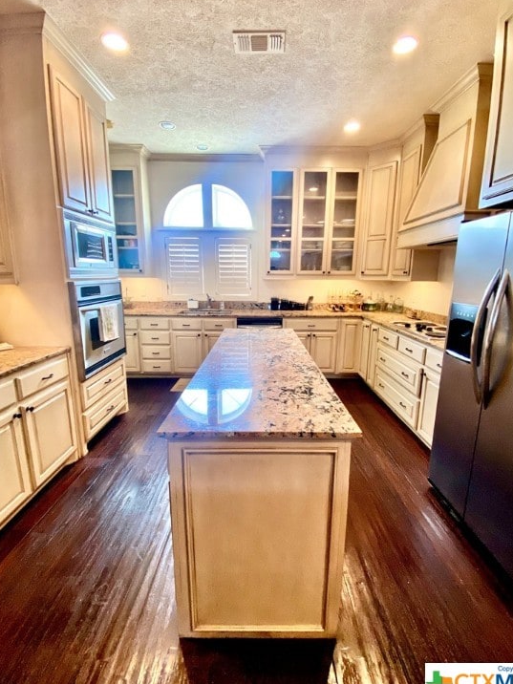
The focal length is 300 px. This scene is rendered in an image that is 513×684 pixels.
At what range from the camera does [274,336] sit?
239cm

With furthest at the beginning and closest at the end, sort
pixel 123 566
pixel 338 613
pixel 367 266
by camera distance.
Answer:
pixel 367 266
pixel 123 566
pixel 338 613

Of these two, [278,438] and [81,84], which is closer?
[278,438]

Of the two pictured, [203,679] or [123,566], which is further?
[123,566]

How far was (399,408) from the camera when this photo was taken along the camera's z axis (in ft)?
9.59

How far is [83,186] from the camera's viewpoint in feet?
7.45

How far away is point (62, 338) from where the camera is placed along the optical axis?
2.19m

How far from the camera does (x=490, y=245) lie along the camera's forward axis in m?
1.52

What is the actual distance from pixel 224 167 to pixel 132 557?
14.3 ft

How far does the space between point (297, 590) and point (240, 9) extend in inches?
114

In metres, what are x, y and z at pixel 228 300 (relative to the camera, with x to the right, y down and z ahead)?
(-0.41, -0.63, 4.48)

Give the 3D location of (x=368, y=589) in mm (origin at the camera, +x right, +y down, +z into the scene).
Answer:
(523, 1155, 1429)

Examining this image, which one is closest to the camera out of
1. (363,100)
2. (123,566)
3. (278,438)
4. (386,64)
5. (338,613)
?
(278,438)

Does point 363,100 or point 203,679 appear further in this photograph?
point 363,100

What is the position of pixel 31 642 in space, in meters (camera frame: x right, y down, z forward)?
(-0.89, 1.19, 1.24)

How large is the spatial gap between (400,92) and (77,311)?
3.14 meters

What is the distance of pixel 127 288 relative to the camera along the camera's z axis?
442 centimetres

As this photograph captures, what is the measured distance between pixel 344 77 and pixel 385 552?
3.23 meters

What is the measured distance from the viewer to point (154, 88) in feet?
7.98

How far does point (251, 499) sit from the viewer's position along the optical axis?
3.61ft

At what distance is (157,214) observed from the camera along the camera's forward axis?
4.22 metres

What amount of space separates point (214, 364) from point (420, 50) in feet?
8.16

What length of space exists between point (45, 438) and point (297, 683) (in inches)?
72.9
